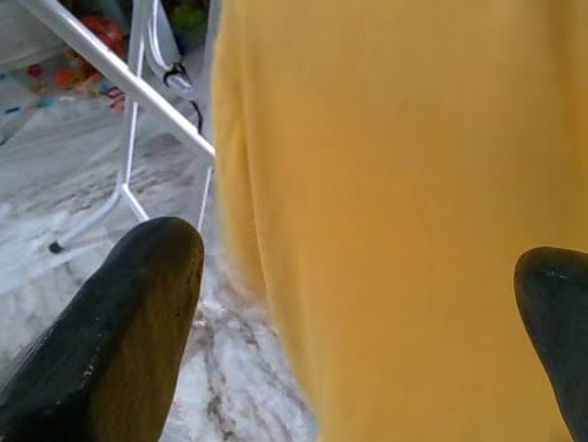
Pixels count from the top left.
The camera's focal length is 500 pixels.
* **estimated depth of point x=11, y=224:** 1281 mm
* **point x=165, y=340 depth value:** 82 mm
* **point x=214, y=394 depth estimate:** 874 mm
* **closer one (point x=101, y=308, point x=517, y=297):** point x=101, y=308
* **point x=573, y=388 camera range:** 77 mm
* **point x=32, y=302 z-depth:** 1074 mm
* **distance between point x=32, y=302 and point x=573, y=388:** 1168 mm
